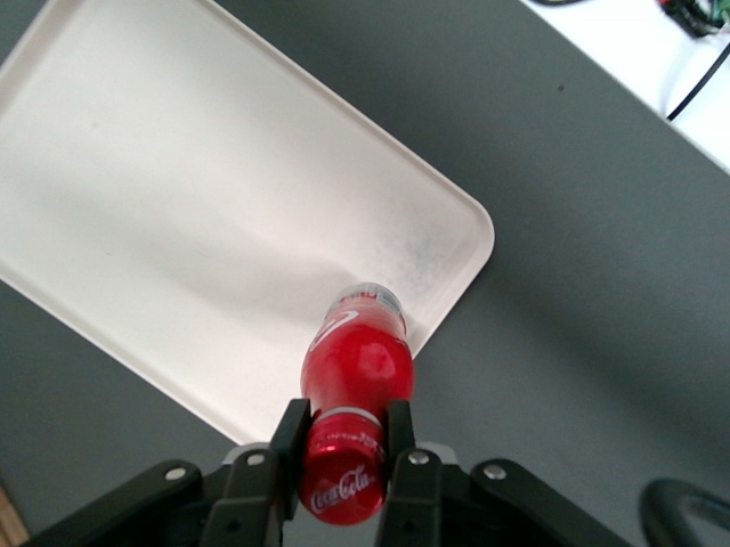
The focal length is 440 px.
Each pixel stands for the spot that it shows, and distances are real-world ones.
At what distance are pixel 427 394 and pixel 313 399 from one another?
9.13 inches

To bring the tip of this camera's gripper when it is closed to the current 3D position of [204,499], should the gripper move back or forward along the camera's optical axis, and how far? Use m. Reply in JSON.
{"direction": "back", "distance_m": 0.056}

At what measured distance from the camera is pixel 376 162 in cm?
35.1

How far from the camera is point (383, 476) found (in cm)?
12.0

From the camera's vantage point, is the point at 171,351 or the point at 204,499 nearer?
the point at 204,499

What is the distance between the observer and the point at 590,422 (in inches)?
14.61

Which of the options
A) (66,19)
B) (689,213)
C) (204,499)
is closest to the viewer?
(204,499)

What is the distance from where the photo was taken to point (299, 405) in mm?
144

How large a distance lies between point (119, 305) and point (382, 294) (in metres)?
0.24

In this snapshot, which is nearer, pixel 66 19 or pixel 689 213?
pixel 66 19

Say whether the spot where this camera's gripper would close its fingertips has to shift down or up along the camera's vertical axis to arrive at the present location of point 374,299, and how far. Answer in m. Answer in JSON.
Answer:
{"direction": "up", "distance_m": 0.041}

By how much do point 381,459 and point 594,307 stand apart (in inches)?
12.11

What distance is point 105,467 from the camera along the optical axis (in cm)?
35.7

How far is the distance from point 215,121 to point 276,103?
0.165 feet

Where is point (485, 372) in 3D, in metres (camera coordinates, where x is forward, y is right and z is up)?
(0.365, 0.096, -0.082)

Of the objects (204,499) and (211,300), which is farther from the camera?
(211,300)

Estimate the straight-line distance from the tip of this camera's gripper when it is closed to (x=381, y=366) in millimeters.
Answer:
25

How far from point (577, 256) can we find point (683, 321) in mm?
110

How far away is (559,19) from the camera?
1.160ft

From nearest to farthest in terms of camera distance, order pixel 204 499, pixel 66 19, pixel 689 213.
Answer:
pixel 204 499 < pixel 66 19 < pixel 689 213

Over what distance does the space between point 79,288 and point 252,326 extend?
0.14m

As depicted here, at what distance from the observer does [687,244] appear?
366 mm

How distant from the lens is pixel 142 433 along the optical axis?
0.36 metres

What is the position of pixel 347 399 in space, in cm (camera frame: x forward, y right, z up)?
(14.2, -0.7, -4.1)

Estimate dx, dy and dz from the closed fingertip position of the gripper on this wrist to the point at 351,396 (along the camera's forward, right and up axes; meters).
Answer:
(-0.011, 0.004, 0.013)

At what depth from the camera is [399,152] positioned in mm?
351

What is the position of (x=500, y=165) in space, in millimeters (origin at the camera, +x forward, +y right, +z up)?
(355, 105, 88)
